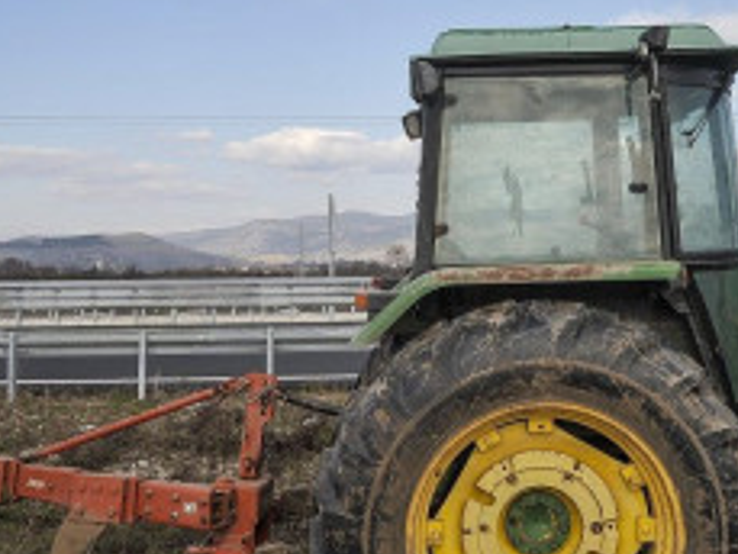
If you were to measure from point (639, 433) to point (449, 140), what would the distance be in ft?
4.41

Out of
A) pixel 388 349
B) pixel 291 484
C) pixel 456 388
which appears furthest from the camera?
pixel 291 484

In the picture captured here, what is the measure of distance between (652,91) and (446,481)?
1.64 metres

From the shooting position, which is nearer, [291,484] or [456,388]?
[456,388]

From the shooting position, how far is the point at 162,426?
30.1 feet

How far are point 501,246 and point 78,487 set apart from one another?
6.68ft

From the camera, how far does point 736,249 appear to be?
4284 millimetres

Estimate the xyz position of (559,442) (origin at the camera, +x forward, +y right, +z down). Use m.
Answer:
(3.64, 0.66, 0.57)

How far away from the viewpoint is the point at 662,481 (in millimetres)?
3527

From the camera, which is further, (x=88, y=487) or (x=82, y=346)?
(x=82, y=346)

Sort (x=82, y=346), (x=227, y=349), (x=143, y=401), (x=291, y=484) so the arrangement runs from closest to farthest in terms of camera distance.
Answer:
(x=291, y=484), (x=143, y=401), (x=82, y=346), (x=227, y=349)

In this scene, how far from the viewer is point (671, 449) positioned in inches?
137

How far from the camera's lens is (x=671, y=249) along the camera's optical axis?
3.94m

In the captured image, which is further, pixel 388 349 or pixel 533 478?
pixel 388 349

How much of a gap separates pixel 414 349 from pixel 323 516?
62 centimetres

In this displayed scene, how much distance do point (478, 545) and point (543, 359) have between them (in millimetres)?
688

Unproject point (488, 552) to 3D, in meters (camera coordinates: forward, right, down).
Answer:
(3.66, 0.42, 0.93)

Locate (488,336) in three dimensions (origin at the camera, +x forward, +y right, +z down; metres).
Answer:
(3.55, 0.41, 0.20)

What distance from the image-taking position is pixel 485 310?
12.1 ft

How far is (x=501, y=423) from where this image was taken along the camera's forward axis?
3.64 m

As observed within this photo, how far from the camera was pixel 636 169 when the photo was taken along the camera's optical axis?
157 inches

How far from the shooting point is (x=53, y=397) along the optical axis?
11.5 meters

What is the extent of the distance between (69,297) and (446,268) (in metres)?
16.2
